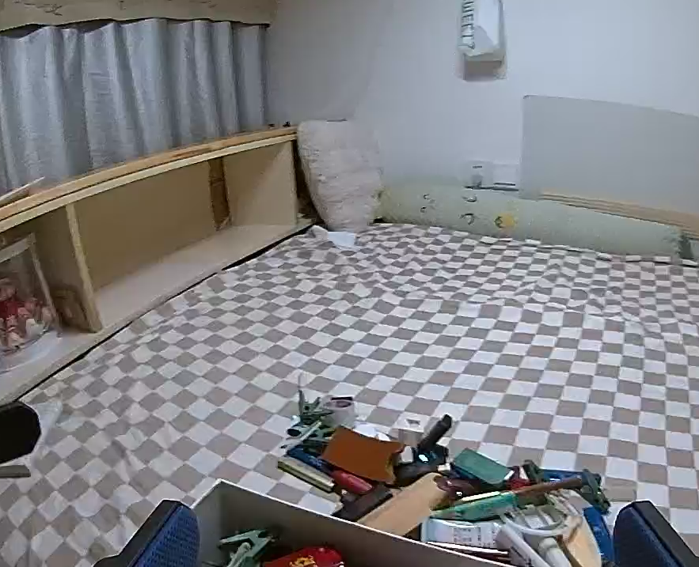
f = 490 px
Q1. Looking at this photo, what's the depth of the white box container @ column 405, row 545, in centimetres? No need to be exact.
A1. 29 centimetres

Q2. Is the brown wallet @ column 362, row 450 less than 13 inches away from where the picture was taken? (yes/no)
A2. no

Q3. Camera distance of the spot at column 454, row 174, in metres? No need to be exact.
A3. 1.48 metres

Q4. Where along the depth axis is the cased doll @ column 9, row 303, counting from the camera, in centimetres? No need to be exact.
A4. 76 centimetres

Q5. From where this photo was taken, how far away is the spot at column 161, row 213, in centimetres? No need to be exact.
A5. 126 centimetres

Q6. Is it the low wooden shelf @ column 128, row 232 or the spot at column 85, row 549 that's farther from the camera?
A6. the low wooden shelf @ column 128, row 232

